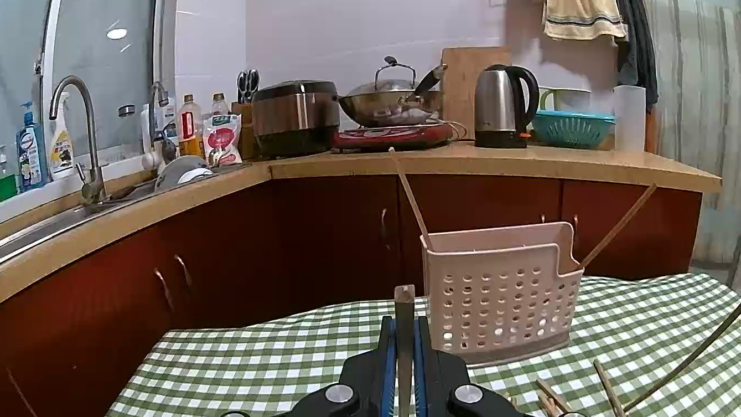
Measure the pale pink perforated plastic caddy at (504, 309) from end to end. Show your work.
Real span: about 15.9 cm
Endpoints: (500, 227), (508, 362)
Span in pixels = sqrt((508 - 500)^2 + (362 - 227)^2) = 135 px
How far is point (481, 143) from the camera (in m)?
0.897
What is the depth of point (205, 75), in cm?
116.0
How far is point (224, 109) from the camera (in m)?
1.026
